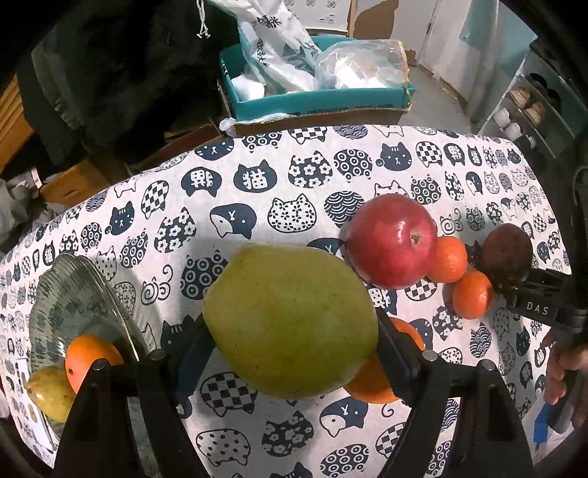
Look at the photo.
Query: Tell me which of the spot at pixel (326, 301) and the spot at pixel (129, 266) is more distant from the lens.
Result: the spot at pixel (129, 266)
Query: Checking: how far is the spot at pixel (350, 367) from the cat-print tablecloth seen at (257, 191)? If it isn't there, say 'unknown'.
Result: around 159 millimetres
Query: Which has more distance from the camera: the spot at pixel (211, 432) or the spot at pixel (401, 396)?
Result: the spot at pixel (211, 432)
